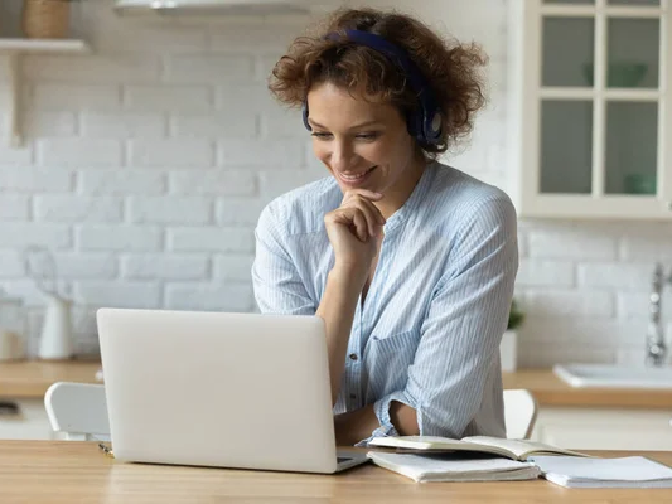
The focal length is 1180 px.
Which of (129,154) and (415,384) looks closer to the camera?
(415,384)

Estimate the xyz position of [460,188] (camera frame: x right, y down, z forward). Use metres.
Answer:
(0.23, -0.12, 2.21)

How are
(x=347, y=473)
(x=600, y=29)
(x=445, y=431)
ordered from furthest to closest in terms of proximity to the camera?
(x=600, y=29) > (x=445, y=431) > (x=347, y=473)

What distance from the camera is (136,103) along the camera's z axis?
12.8 ft

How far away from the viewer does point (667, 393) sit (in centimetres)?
331

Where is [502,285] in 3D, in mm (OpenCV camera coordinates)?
(294, 59, 2075)

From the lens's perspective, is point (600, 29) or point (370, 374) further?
point (600, 29)

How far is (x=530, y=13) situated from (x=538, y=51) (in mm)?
117

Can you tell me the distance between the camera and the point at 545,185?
361cm

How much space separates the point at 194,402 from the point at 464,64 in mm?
944

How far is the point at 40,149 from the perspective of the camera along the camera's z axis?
12.8ft

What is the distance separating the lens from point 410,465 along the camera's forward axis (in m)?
1.70

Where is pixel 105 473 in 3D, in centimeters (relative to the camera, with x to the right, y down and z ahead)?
(-33, 32, 169)

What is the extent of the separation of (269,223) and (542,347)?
181 centimetres

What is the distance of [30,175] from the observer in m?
3.91

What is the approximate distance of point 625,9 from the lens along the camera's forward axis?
359cm

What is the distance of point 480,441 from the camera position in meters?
1.81

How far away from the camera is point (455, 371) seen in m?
2.02

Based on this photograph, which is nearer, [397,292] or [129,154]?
[397,292]

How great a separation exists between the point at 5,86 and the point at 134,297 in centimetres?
82

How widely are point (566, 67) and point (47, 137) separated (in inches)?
67.0

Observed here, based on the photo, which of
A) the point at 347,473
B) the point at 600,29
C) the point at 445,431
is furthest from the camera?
the point at 600,29

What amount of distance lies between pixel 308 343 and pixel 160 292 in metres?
2.34
